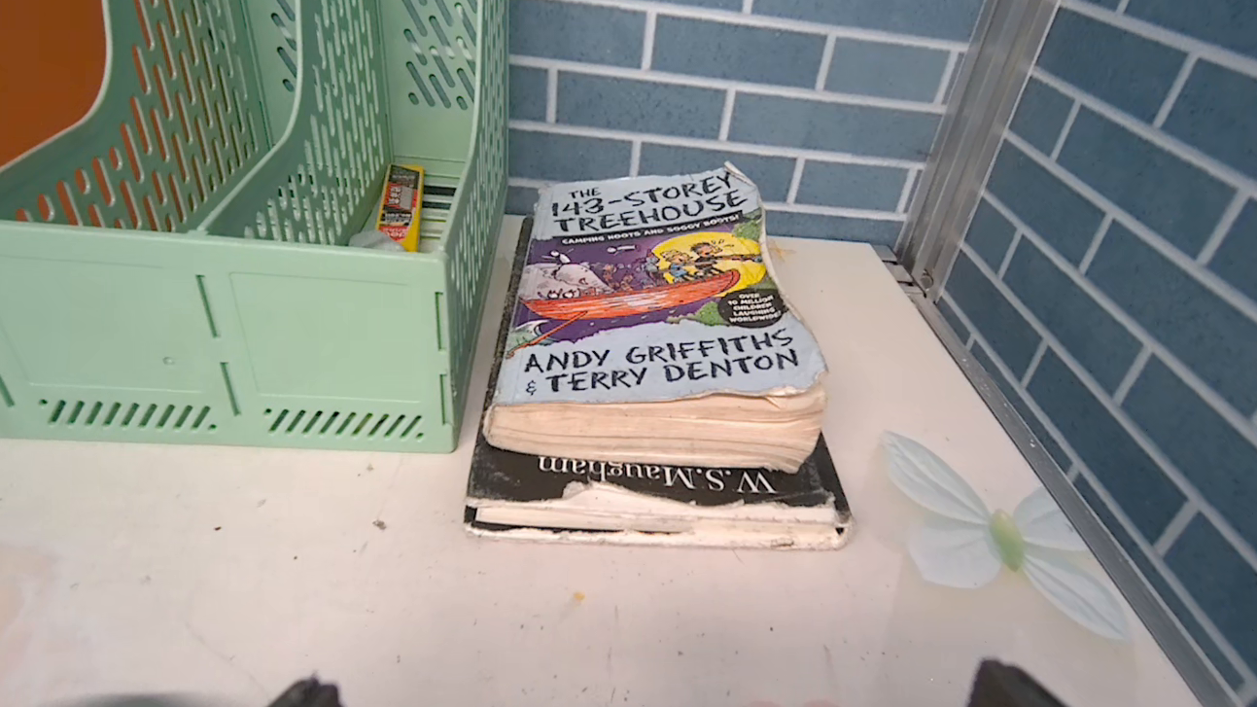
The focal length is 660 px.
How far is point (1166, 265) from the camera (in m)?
0.347
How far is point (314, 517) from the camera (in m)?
0.254
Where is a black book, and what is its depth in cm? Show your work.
Location: (555, 499)
Endpoints: (468, 484), (842, 493)
Apparent size = √((842 − 468)² + (493 − 484)²) = 374 px
Physical size ≈ 14.7 cm
Depth = focal length × physical size ÷ apparent size = 660 × 14.7 ÷ 374 = 25.9 cm
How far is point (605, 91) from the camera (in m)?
0.454
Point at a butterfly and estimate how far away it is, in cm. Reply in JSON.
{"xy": [970, 543], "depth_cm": 28.2}
